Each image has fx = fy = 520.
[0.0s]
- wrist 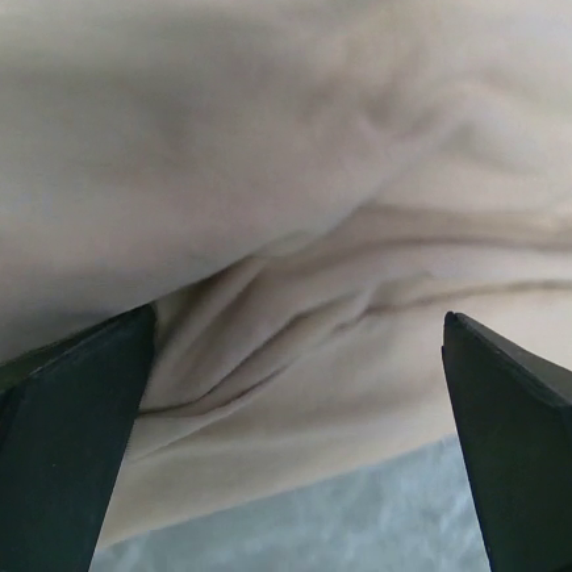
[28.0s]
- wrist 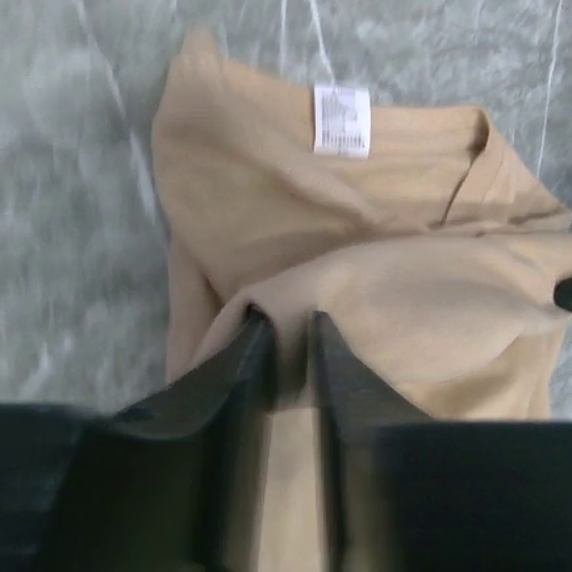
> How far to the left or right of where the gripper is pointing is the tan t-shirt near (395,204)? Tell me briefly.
Maybe 0.046 meters right.
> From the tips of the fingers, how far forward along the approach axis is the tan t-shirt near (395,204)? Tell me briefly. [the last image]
It's 0.110 meters.
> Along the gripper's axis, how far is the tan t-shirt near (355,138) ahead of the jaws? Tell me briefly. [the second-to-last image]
About 0.058 meters, forward only.
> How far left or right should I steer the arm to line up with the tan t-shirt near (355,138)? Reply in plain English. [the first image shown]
0.019 meters right to line up with the tan t-shirt near (355,138).
